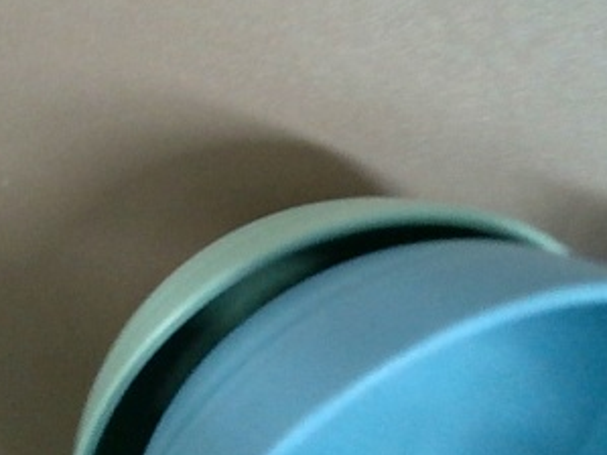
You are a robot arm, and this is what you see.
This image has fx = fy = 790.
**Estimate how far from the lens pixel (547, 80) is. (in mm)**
209 mm

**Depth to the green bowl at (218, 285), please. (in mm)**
151 mm

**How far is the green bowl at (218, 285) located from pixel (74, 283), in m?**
0.063 m

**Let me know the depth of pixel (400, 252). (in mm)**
145 mm

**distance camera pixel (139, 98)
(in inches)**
7.3 in

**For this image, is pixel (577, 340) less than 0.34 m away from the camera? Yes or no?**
Yes

